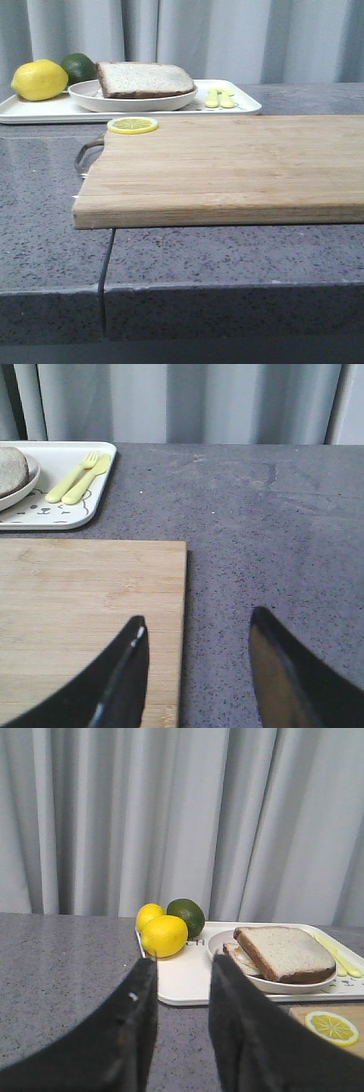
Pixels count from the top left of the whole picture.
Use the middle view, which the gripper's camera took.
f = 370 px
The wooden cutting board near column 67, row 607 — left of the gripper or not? Yes.
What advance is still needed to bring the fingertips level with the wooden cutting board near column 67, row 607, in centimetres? 20.0 centimetres.
